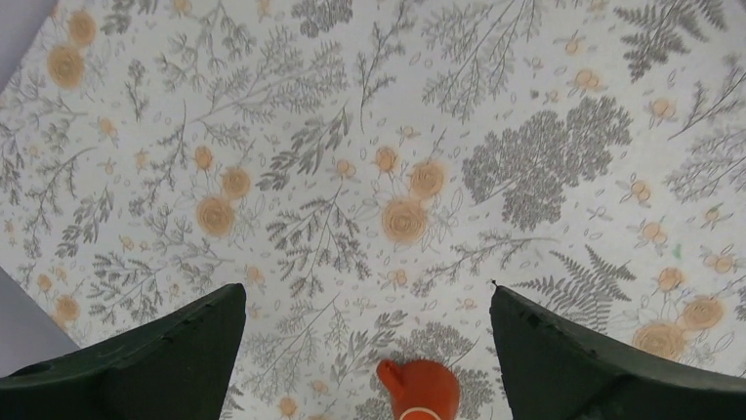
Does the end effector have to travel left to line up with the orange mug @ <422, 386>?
No.
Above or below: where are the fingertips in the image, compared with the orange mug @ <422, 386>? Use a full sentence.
The fingertips appear above the orange mug @ <422, 386> in the image.
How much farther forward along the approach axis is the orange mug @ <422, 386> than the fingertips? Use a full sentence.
The orange mug @ <422, 386> lies ahead of the gripper tips, along the gripper axis, by 0.054 m.
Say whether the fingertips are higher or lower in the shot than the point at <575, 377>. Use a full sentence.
In the shot, the fingertips appear higher than the point at <575, 377>.
